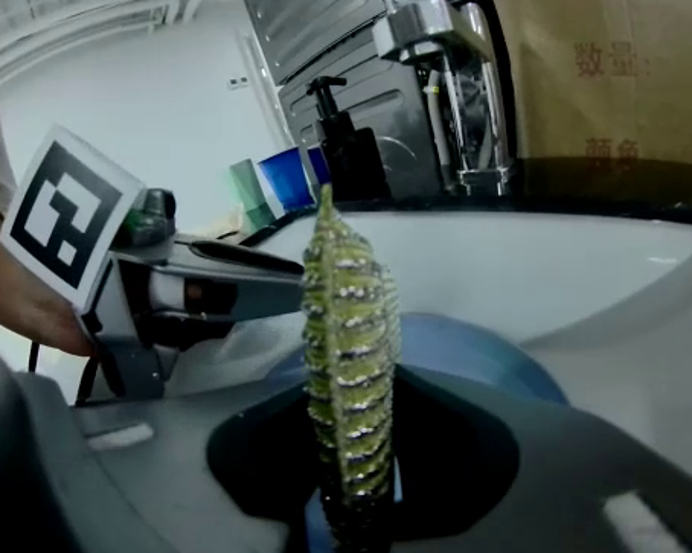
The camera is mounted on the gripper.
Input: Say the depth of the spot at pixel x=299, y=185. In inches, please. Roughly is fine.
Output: The camera is 13 in from the spot at pixel x=299, y=185.
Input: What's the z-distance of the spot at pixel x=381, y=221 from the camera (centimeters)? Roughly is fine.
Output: 24 cm.
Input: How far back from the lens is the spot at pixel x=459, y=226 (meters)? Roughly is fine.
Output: Roughly 0.18 m.
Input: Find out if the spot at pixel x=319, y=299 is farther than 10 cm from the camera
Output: No.
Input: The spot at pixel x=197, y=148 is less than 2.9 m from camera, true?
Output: Yes.
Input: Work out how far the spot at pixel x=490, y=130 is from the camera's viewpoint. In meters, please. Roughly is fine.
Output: The depth is 0.14 m.
